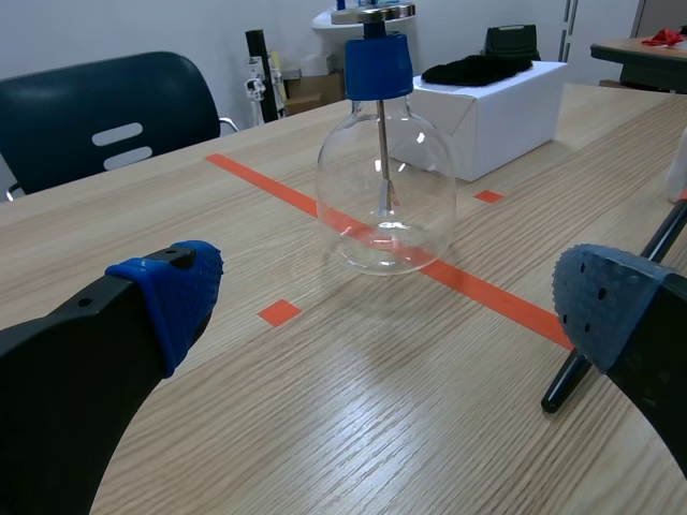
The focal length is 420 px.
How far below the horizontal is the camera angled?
33 deg
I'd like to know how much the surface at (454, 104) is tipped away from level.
90 deg
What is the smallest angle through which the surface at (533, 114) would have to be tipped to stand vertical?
0 deg
